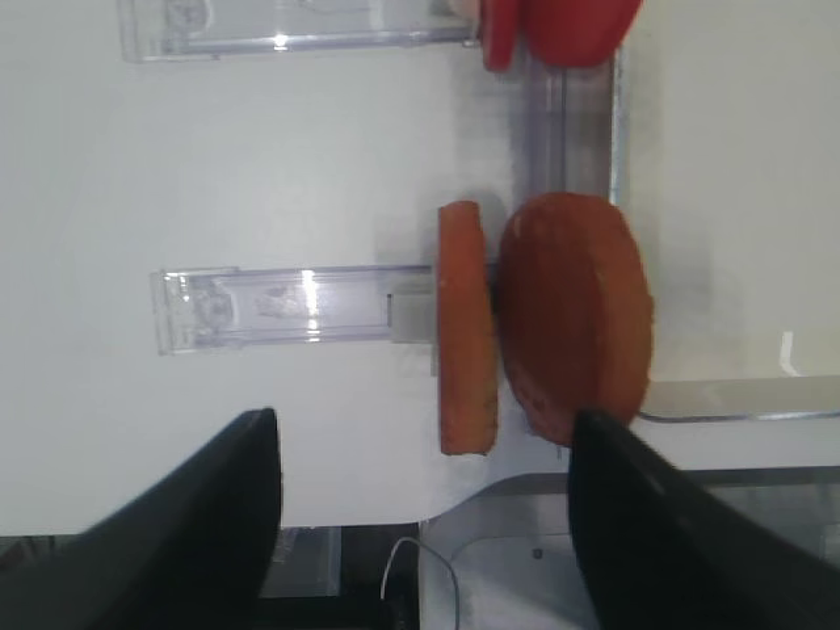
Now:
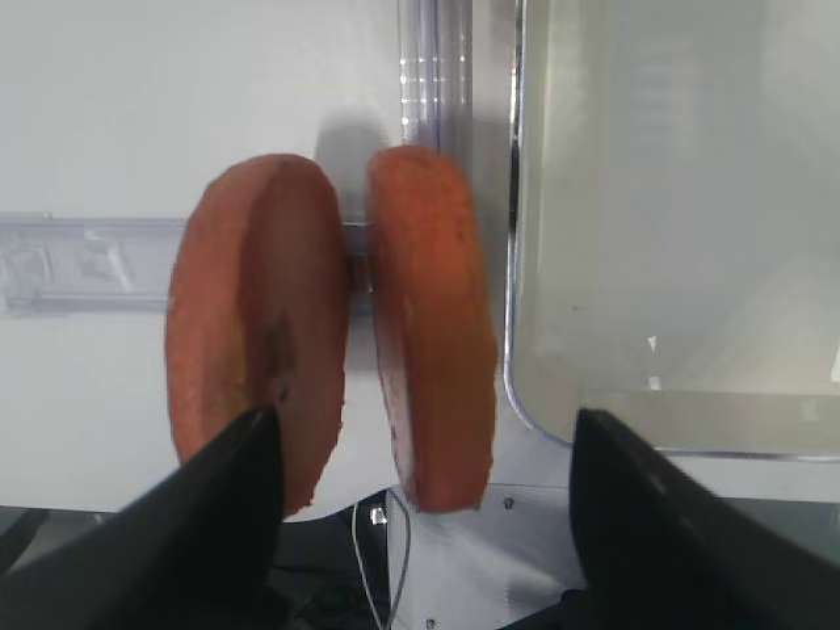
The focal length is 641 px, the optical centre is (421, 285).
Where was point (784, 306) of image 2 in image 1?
[790, 313]
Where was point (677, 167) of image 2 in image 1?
[710, 215]
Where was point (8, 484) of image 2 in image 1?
hidden
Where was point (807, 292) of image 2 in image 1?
[805, 301]
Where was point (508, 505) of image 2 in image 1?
[537, 556]
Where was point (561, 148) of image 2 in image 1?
[628, 205]
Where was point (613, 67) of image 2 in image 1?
[662, 149]
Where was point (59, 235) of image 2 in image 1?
[244, 283]
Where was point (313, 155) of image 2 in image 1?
hidden
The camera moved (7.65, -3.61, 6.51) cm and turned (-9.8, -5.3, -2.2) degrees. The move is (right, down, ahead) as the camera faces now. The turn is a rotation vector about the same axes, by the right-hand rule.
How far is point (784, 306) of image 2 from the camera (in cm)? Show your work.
Match in image 1: (790, 313)
Lens distortion: small
Without the rotation = (790, 313) rotated by (9.8, 5.3, 2.2) degrees = (877, 218)
Parallax in x = 877 - 784 = 93 px
Pixels from centre = 877 - 421 = 456 px
Depth = (focal length · move right - pixels from centre · move ahead) / parallax = (641 · 7.65 - 456 · 6.51) / 93 = (4903.65 - 2968.56) / 93 = 1935.09 / 93 = 20.8 cm
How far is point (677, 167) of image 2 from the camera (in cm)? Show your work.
Match in image 1: (710, 215)
Lens distortion: small
Without the rotation = (710, 215) rotated by (9.8, 5.3, 2.2) degrees = (801, 108)
Parallax in x = 801 - 677 = 124 px
Pixels from centre = 801 - 421 = 380 px
Depth = (focal length · move right - pixels from centre · move ahead) / parallax = (641 · 7.65 - 380 · 6.51) / 124 = (4903.65 - 2473.8) / 124 = 2429.85 / 124 = 19.6 cm
